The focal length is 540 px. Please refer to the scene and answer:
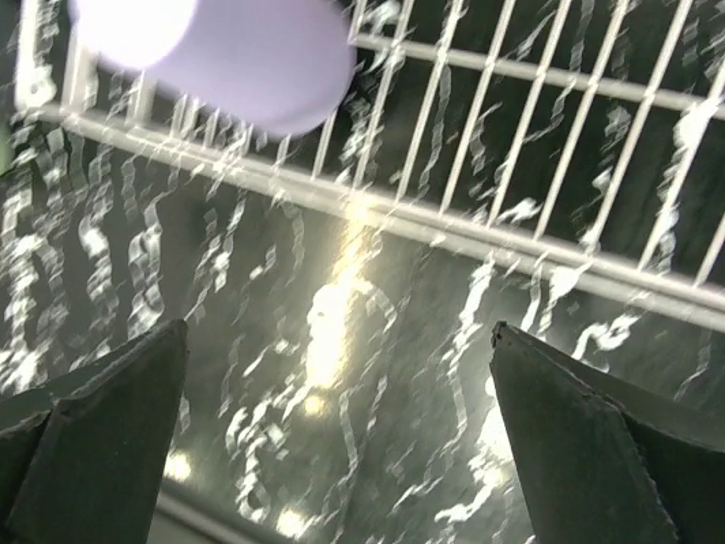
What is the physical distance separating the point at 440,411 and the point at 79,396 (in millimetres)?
299

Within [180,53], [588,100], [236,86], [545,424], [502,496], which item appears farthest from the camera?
[502,496]

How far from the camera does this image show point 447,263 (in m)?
0.35

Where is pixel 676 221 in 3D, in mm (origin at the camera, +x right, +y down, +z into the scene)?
(175, -28, 302)

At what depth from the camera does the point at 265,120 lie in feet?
0.92

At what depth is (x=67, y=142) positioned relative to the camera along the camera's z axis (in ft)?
1.44

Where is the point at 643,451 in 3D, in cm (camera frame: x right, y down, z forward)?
(3.9, 2.5, 7.6)

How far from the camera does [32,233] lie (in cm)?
46.6

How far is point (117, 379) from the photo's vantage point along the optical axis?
0.10 metres

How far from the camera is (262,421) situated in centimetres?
41.2

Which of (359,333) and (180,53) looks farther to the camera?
(359,333)

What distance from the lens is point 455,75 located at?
1.083ft

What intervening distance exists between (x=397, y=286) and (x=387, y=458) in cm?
12.4

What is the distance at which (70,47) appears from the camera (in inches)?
16.67

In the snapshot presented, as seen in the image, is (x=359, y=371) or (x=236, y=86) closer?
(x=236, y=86)

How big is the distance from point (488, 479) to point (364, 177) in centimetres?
21.7

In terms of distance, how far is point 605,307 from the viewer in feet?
1.05

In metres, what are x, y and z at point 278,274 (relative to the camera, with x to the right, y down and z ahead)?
(-0.061, 0.002, 0.389)

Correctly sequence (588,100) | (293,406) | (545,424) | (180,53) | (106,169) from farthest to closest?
(106,169) → (293,406) → (588,100) → (180,53) → (545,424)

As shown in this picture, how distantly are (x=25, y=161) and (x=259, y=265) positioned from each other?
24.9cm

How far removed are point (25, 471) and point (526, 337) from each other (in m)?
0.10

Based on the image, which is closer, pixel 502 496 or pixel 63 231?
pixel 502 496

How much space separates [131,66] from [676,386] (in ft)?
1.07
